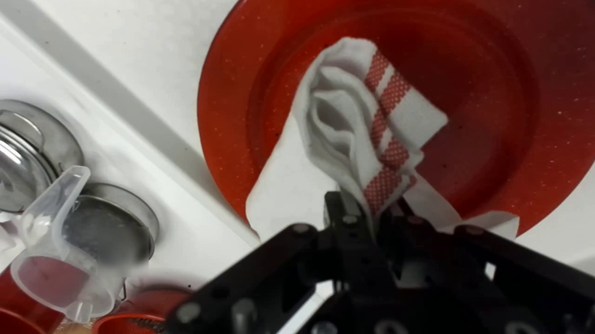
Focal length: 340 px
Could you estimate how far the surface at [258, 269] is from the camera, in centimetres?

From where the picture was taken, the surface at [258, 269] is about 10.1 cm away.

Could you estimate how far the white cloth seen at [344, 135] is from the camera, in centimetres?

From where the picture was taken, the white cloth seen at [344, 135] is about 14.9 cm away.

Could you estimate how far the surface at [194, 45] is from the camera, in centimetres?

From where the picture was taken, the surface at [194, 45] is about 23.0 cm away.

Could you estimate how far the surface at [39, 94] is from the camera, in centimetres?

From where the picture was taken, the surface at [39, 94] is about 27.0 cm away.

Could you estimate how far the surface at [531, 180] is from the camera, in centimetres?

From where the picture was taken, the surface at [531, 180] is about 23.7 cm away.

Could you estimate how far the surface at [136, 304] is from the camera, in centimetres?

From where the picture was taken, the surface at [136, 304] is about 39.4 cm away.

